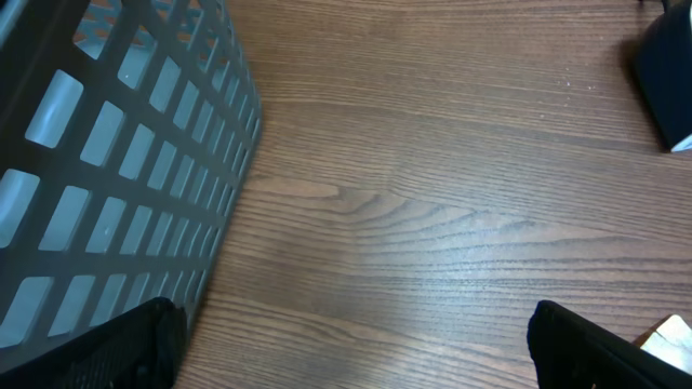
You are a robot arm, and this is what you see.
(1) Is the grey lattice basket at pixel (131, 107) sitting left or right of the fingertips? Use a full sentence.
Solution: The side of the gripper that the grey lattice basket at pixel (131, 107) is on is the left.
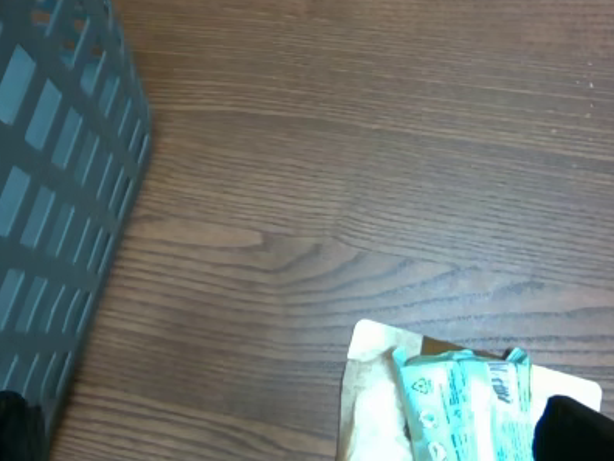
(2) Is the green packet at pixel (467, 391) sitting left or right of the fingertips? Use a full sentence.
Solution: The side of the gripper that the green packet at pixel (467, 391) is on is the right.
